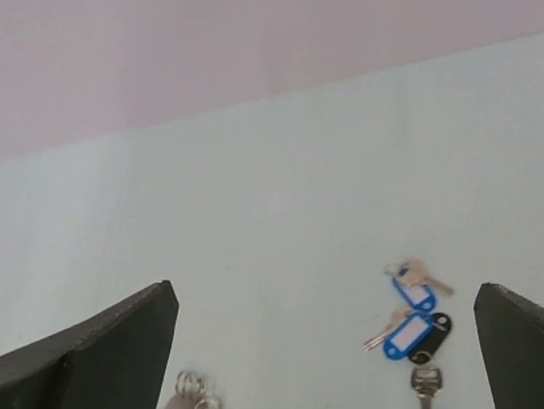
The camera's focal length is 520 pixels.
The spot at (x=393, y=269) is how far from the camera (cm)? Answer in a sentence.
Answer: The spot at (x=393, y=269) lies at roughly 45.2 cm from the camera.
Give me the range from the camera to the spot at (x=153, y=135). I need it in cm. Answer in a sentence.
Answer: The distance between the lens and the spot at (x=153, y=135) is 69.9 cm.
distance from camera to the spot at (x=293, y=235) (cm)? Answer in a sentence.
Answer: The depth of the spot at (x=293, y=235) is 51.9 cm.
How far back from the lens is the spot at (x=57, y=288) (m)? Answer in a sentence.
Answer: The depth of the spot at (x=57, y=288) is 0.604 m.
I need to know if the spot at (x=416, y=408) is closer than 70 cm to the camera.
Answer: Yes
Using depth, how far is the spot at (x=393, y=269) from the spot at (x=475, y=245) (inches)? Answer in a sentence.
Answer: distance from the spot at (x=393, y=269) to the spot at (x=475, y=245) is roughly 2.9 in
